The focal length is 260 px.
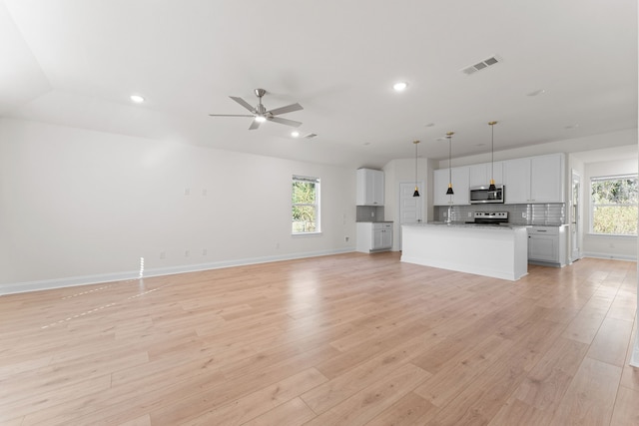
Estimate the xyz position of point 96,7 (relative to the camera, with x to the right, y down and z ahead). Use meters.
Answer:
(-1.83, -1.69, 2.12)

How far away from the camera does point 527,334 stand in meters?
2.54

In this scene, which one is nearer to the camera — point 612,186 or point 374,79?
point 374,79

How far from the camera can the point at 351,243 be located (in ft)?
26.8

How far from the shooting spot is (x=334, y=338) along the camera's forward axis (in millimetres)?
2477

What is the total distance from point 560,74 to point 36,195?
7.59 m

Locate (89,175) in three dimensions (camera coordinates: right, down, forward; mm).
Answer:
(-3997, -659, 4488)

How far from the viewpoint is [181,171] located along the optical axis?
5.36 m

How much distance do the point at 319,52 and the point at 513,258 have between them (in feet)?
15.0

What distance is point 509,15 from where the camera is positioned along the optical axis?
7.11 feet

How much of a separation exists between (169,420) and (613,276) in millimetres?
7137

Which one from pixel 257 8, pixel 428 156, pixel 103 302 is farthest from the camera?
pixel 428 156

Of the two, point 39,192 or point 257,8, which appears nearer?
point 257,8

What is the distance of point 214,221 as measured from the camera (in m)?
5.74

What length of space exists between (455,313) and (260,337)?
226 centimetres

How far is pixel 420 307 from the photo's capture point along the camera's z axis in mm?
3270

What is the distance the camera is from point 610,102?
387 centimetres

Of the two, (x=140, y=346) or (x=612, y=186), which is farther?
(x=612, y=186)

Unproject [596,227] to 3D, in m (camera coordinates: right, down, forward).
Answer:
(7.54, 0.41, 7.04)

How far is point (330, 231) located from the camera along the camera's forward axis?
25.2ft

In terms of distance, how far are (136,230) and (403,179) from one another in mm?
6949

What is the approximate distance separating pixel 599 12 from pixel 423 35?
4.49 ft

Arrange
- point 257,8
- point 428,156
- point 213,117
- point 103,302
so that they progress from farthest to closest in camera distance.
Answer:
point 428,156 > point 213,117 > point 103,302 > point 257,8
